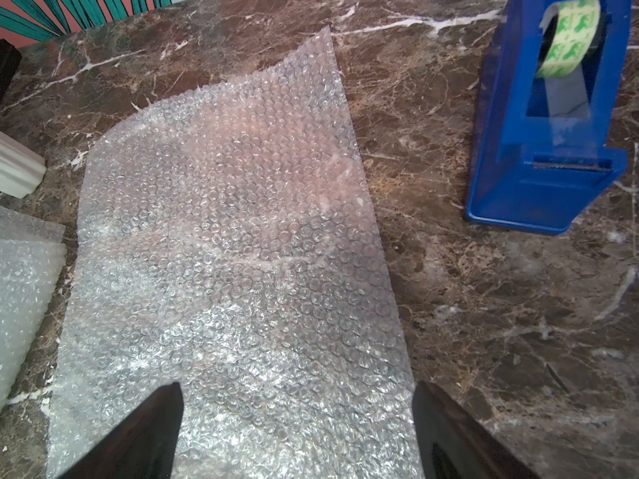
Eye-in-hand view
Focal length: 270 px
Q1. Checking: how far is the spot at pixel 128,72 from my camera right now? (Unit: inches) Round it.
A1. About 14 inches.

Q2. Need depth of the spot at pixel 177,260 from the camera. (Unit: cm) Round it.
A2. About 24 centimetres.

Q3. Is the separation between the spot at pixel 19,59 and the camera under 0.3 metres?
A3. No.

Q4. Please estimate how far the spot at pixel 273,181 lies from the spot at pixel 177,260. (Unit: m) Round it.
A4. About 0.12 metres.

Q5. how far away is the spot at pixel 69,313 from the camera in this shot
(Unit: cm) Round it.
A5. About 24 centimetres.

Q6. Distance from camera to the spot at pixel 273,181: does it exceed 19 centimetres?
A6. Yes.

